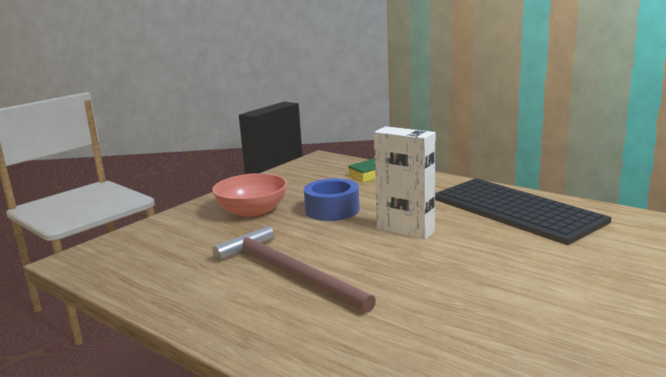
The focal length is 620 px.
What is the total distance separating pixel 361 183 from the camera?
4.454 feet

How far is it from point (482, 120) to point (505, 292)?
86.9cm

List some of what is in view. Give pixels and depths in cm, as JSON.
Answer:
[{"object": "box", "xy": [405, 181], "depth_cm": 105.4}, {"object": "keyboard", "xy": [524, 210], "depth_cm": 112.1}, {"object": "bowl", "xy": [250, 190], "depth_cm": 128.8}]

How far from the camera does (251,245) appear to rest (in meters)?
1.032

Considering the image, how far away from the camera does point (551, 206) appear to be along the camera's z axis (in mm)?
1131

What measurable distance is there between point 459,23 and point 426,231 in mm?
778

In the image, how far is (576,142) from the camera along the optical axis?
153.5cm

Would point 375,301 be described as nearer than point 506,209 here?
Yes

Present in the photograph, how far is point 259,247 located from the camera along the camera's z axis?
1019mm

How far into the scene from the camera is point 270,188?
1.280 meters

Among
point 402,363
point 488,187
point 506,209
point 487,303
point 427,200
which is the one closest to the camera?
point 402,363

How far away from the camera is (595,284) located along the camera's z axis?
89.5cm

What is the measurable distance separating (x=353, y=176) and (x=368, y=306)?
56.5 cm

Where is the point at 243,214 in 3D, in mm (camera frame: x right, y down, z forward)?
(-172, 50, 1191)

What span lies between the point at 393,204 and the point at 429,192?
0.224 ft

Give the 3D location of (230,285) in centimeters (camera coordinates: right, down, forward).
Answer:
(-15.7, 14.8, 95.4)

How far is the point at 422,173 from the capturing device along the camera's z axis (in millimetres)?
1030

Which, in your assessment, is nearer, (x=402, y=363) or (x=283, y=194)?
(x=402, y=363)
